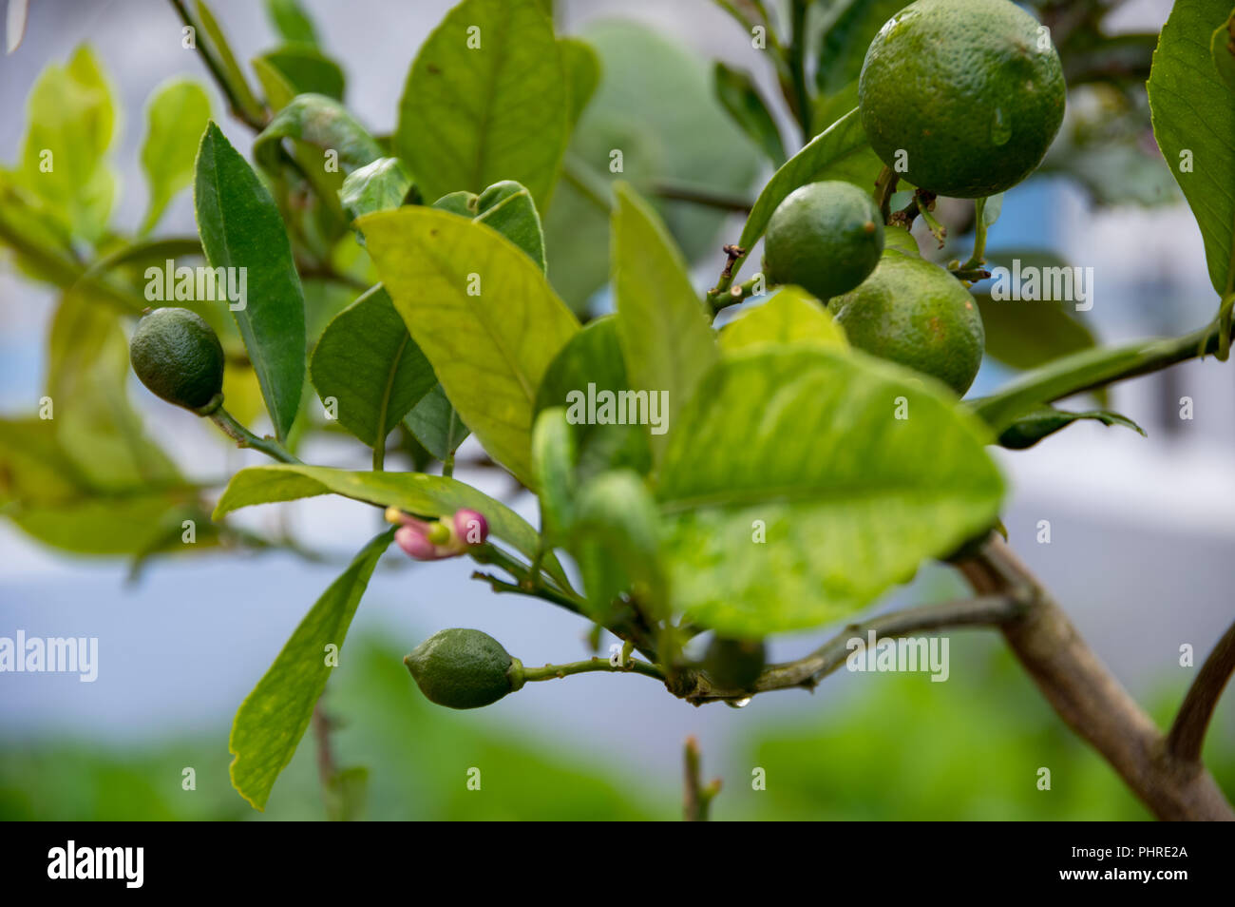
Not the pixel distance, the real one: how far is the tree branch located at <840, 646> from the green lemon located at <914, 317>?
=> roughly 10.7 centimeters
Is the green stem located at <592, 667> less than 20 centimeters out from the lens? (yes/no)
=> no
What's the distance to the green leaf located at <381, 495> from the camera position?
=> roughly 33.0 centimeters
Compute the depth of the tree branch located at <840, 646> in camera coordinates.
=> roughly 41.7 centimeters
What is the distance between the camera and the green lemon located at <914, 317>?
=> roughly 34.6 centimeters
In this picture, how far from the camera is point <310, 658>?
=> roughly 37.4 centimeters
What depth would a depth sensor at the camera report for point <877, 395>?
=> roughly 28.5 centimeters
